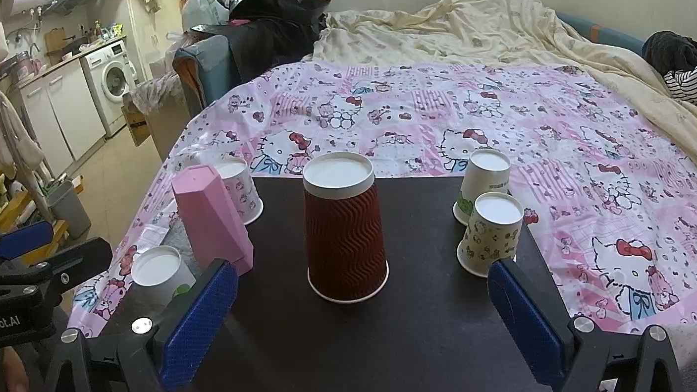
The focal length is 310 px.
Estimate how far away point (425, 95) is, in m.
0.700
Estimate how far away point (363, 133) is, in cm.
59.6
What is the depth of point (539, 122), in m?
0.565
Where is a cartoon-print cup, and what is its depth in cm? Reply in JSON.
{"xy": [491, 237], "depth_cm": 27.1}
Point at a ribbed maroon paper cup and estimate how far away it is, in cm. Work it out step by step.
Location: (348, 268)
Opposite edges: (305, 230), (381, 225)
Apparent size = sqrt((381 - 305)^2 + (230 - 225)^2) = 76 px
True size: about 6.6 cm
Depth = focal length * true size / apparent size = 310 * 6.6 / 76 = 26.9 cm
